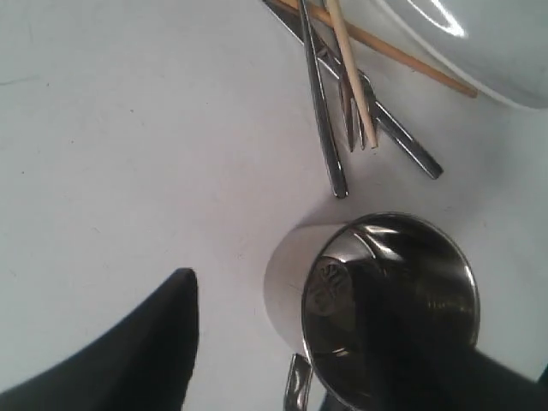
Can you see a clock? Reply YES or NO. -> NO
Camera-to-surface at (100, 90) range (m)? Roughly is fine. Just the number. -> 0.23
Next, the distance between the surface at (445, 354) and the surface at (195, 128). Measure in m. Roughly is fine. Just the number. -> 0.19
